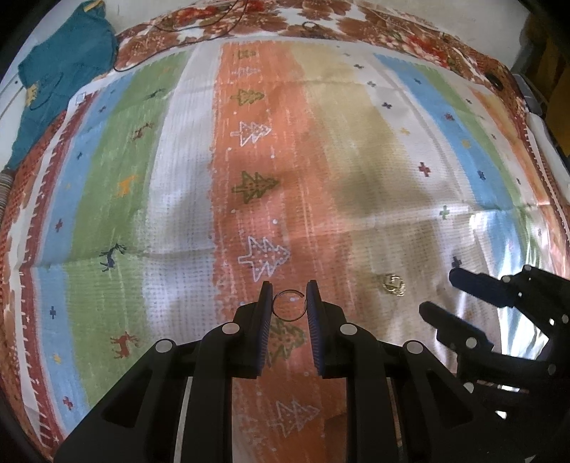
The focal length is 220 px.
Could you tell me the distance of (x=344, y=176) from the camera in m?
0.205

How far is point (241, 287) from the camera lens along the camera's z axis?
0.545 ft

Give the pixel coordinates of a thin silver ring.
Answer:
(288, 305)

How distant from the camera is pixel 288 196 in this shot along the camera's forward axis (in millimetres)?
194

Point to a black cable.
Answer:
(199, 28)

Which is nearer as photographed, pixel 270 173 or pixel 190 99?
pixel 270 173

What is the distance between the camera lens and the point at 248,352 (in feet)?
0.224

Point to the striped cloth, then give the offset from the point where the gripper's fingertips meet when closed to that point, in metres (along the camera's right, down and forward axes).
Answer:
[171,199], offset (-0.111, -0.068, 0.053)

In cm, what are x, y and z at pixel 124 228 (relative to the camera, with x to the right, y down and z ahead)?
(-15.8, -0.6, 16.8)

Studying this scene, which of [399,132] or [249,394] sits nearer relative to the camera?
[249,394]

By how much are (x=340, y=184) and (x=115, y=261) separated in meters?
0.227

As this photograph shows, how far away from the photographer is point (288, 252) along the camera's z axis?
0.179 m

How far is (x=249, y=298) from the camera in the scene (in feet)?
0.537

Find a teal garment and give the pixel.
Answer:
[60,71]

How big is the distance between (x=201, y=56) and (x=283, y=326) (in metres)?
0.432

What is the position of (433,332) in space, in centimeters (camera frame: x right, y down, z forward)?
(13.8, 9.3, 15.9)

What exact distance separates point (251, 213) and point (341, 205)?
0.081 m

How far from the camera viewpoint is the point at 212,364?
5.7 cm

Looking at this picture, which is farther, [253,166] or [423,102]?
[423,102]

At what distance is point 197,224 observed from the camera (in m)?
0.179

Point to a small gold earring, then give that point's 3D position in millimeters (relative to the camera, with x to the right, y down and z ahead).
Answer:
(393, 284), at (92, 43, 175)

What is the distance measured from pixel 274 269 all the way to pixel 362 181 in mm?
120
